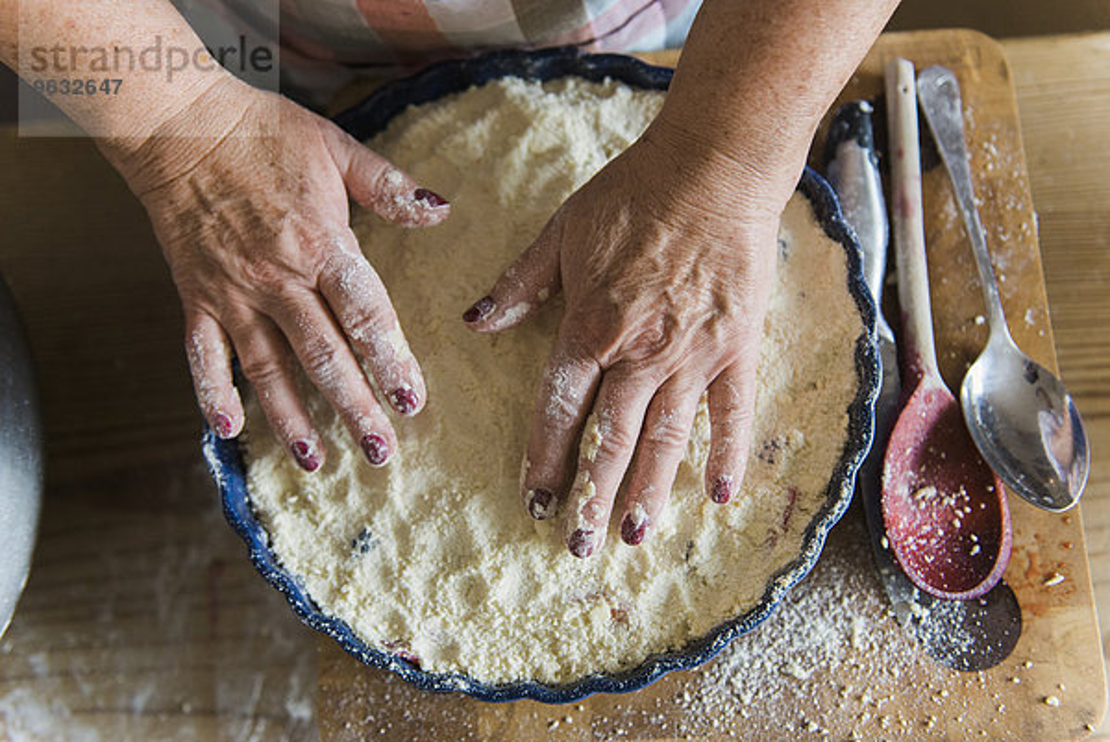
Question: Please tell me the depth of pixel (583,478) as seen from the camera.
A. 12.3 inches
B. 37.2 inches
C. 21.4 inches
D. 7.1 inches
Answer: C.

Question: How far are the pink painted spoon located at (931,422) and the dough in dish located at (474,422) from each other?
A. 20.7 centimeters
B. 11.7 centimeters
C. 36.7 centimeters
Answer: A.

